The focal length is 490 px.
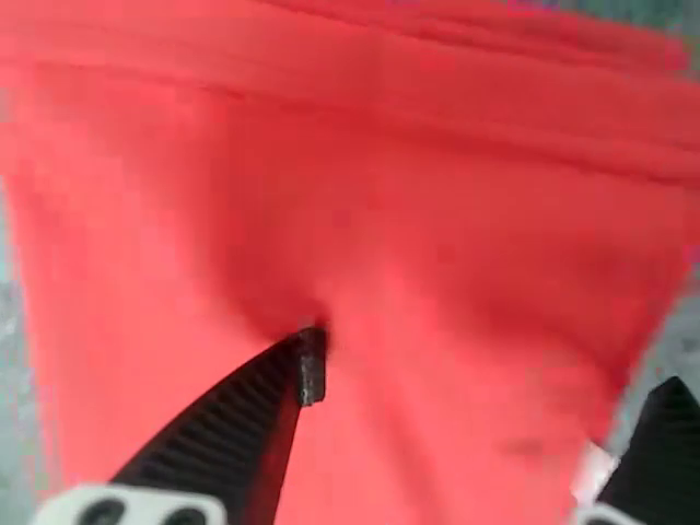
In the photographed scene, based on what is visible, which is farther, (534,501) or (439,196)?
(534,501)

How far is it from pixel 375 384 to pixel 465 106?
8.1 centimetres

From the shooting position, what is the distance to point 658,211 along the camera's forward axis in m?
0.122

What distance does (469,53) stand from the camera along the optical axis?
0.368 ft

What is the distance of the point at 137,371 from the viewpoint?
5.58 inches

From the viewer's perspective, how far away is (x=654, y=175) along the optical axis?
0.390ft

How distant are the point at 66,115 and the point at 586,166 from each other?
126mm

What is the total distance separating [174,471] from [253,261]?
59 millimetres

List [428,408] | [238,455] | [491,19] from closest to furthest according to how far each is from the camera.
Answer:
[238,455], [491,19], [428,408]

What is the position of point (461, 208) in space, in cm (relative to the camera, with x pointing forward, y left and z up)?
(12.4, -2.5, 1.4)

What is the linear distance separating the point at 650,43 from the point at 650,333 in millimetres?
74

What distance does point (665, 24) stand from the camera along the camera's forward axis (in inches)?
4.18

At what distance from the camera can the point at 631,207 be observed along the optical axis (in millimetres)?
122

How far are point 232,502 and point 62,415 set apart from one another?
0.098m

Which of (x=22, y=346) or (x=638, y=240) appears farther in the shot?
(x=22, y=346)

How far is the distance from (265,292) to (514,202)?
0.069m

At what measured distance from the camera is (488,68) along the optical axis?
113 mm

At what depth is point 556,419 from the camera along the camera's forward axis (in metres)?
0.138

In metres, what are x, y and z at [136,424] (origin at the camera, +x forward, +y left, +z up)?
(0.148, 0.067, -0.049)

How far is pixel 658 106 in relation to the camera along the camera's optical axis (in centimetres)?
11.3

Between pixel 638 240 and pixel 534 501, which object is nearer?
pixel 638 240

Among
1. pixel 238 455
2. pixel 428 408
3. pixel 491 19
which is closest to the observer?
pixel 238 455

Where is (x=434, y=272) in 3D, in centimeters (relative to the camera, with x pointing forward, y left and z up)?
(12.4, -1.9, -0.2)
